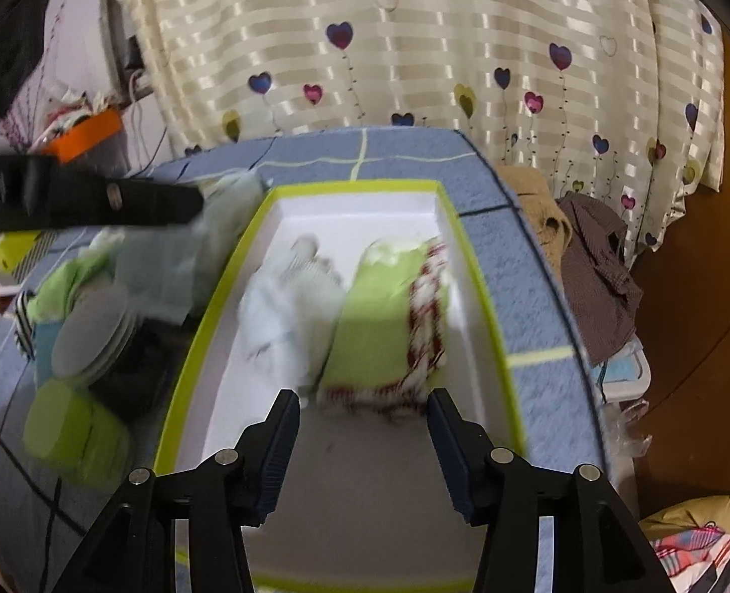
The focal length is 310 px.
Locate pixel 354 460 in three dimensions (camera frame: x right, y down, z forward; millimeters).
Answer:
(-5, 76, 130)

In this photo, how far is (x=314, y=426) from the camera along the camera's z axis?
5.63 inches

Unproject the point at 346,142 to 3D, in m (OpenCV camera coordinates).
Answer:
(-0.029, -0.255, 0.463)

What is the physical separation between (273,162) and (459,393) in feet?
1.36

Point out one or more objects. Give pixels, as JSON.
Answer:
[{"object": "green cup", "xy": [71, 427]}]

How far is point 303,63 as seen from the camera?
479 mm

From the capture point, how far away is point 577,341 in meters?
0.16

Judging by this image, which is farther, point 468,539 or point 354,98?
point 354,98

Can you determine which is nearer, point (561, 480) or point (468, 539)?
point (561, 480)

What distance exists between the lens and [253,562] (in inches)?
3.65

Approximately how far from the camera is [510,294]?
0.637ft

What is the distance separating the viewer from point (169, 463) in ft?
0.38

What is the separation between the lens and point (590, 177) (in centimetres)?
58.9

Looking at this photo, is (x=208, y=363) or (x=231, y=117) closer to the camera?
(x=208, y=363)

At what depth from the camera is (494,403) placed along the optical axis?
137 millimetres

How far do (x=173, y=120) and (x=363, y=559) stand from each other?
2.471 ft

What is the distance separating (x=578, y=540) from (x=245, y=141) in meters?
0.68

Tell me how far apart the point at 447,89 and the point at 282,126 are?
0.34m
